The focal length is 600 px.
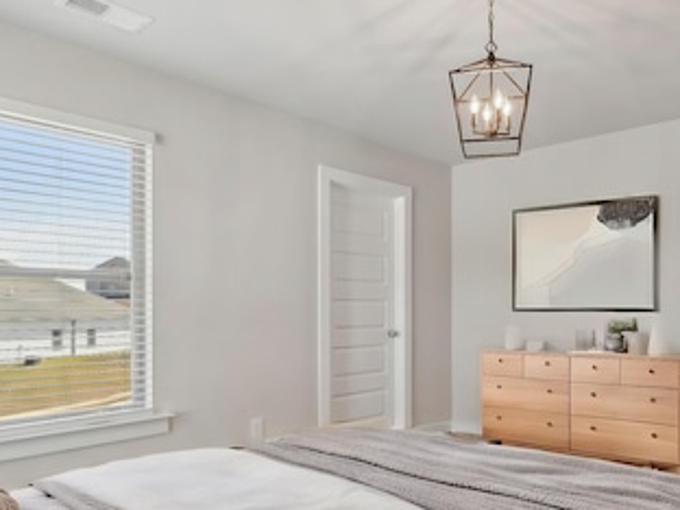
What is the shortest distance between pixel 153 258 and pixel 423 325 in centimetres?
256

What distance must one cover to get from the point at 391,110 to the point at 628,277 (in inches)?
87.3

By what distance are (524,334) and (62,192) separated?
3.65 meters

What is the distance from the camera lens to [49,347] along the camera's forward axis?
3.29 metres

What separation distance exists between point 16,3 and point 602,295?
4158mm

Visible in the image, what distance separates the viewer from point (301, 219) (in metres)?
4.39

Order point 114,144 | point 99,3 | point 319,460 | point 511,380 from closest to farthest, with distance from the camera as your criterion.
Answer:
point 319,460 < point 99,3 < point 114,144 < point 511,380

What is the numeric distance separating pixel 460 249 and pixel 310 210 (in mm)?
1788

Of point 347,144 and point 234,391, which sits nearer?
point 234,391

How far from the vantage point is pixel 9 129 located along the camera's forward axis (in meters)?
3.26

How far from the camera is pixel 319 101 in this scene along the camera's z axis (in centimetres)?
414

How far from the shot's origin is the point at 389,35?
3161 mm

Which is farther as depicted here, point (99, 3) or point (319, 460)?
point (99, 3)

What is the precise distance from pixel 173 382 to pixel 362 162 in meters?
2.29

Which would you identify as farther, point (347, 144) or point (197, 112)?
point (347, 144)

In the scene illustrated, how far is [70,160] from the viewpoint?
11.3ft

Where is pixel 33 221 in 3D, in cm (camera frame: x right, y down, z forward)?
(-156, -15, 330)

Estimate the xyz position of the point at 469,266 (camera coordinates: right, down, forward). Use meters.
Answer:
(1.23, 0.13, 5.51)

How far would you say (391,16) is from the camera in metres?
2.96

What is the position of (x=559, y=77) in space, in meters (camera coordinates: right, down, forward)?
(1.33, -1.05, 3.60)

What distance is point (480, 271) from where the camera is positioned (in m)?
5.43

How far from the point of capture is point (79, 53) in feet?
11.4

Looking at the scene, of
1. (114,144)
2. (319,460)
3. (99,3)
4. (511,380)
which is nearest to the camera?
(319,460)
